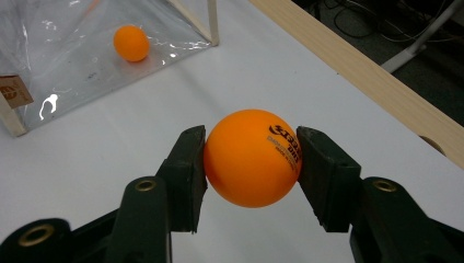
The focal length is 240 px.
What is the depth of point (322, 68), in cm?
32.3
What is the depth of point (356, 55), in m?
0.377
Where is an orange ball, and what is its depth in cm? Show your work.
Location: (130, 43)
Edges: (114, 43), (149, 43)
Size in pixels = 149 - 114 = 35 px
Physical size ≈ 3.8 cm
Depth = focal length * physical size / size in pixels = 240 * 3.8 / 35 = 26.1 cm
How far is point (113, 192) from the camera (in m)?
0.215
